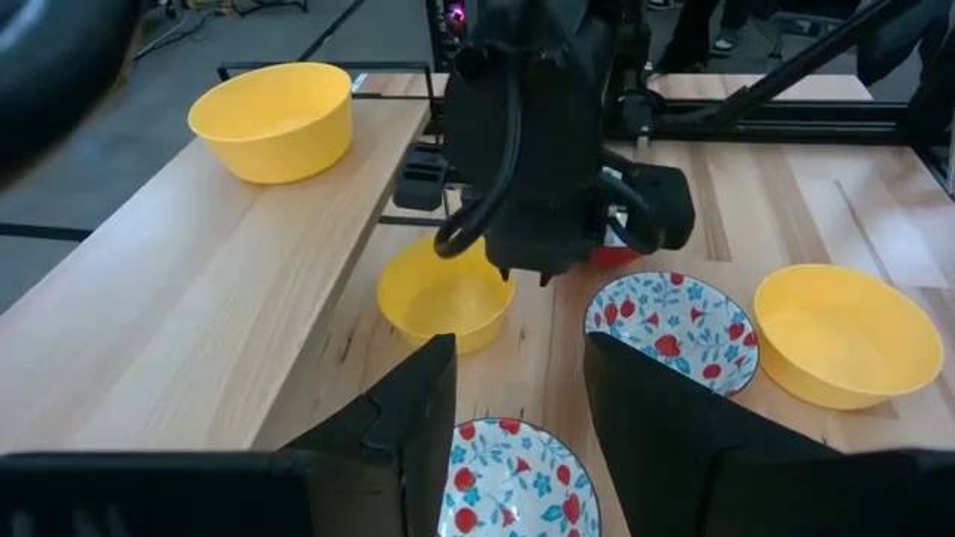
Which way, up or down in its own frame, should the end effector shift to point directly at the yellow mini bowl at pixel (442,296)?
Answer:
down
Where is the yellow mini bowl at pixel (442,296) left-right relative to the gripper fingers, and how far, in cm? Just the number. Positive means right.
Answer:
-4.8
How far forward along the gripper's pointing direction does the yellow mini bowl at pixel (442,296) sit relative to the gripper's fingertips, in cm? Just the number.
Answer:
32.9
